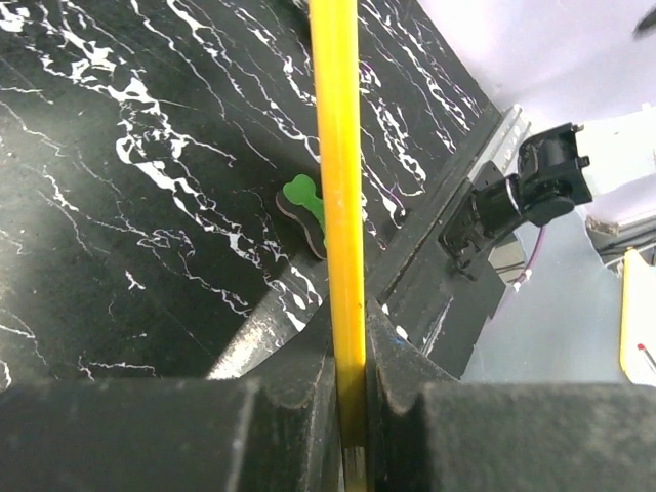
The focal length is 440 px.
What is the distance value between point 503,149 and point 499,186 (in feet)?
0.620

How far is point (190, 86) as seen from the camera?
37.9 cm

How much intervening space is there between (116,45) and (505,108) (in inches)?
24.37

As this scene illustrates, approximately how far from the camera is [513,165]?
26.65 inches

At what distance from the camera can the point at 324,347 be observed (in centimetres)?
9.6

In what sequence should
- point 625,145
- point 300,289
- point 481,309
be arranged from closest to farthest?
point 300,289 < point 625,145 < point 481,309

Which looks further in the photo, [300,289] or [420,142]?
[420,142]

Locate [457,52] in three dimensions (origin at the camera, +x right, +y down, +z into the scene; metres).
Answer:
(0.208, -0.309, 0.696)

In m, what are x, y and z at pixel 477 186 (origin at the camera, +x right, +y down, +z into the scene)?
(0.201, -0.081, 0.584)

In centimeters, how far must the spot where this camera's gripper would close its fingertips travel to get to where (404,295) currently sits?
30.7

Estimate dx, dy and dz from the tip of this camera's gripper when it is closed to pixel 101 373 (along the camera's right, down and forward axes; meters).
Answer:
(-0.144, 0.058, 0.125)

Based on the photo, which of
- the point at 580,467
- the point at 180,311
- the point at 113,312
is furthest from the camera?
the point at 180,311

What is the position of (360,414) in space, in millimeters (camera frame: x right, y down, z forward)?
(7, 37, 96)

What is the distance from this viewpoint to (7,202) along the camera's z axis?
0.277 metres

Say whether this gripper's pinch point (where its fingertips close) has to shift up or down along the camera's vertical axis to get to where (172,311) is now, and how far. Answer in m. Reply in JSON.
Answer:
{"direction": "down", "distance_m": 0.025}

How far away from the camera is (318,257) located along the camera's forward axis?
39.7 cm

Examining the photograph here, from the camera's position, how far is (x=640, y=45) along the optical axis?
59.9cm

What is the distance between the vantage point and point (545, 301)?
59.8 centimetres

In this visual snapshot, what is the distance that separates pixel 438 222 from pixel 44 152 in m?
0.386

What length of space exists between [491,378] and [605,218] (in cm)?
47.8

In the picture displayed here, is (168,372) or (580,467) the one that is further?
(168,372)

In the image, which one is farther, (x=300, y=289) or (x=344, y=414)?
(x=300, y=289)

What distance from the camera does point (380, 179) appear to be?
481 mm

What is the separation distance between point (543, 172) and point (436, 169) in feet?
0.434

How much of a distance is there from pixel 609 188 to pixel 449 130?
0.225 meters

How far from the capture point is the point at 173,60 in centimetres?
37.8

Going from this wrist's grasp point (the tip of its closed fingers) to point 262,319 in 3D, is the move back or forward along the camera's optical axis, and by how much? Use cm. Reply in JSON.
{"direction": "forward", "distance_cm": 19.7}
